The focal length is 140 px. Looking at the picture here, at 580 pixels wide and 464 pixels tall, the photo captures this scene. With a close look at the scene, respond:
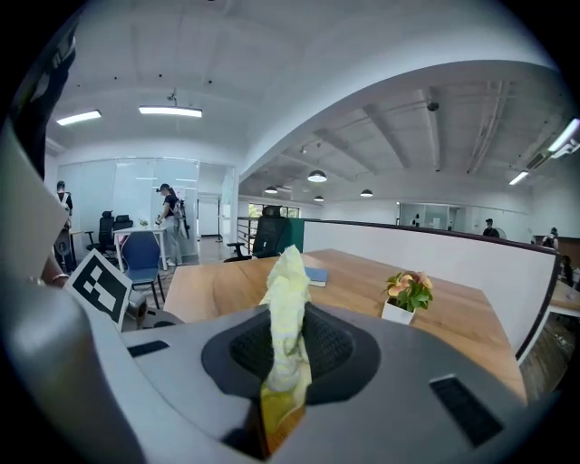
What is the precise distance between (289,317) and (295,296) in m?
0.016

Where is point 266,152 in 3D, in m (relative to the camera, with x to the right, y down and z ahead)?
(-0.481, -1.543, 2.324)

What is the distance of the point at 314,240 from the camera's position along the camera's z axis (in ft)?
4.216

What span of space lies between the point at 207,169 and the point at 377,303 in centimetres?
493.4

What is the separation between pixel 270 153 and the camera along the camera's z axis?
234.7 cm

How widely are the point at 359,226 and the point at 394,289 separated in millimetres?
720

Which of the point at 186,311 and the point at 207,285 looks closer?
the point at 186,311

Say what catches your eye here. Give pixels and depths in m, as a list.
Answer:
- cloth [288,298]: 0.089 m

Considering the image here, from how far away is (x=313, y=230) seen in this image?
1285 millimetres

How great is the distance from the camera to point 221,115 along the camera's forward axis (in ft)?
8.330

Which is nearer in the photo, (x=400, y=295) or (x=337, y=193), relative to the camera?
(x=400, y=295)

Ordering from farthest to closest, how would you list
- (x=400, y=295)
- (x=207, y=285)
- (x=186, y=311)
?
(x=207, y=285) > (x=186, y=311) > (x=400, y=295)

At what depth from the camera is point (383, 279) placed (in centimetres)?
52.4

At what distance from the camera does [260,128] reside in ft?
8.548

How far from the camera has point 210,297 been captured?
0.336m

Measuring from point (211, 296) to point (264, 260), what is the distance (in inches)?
14.69

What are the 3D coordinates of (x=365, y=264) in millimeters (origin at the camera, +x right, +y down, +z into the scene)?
(420, 167, 728)

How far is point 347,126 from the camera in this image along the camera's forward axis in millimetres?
2800
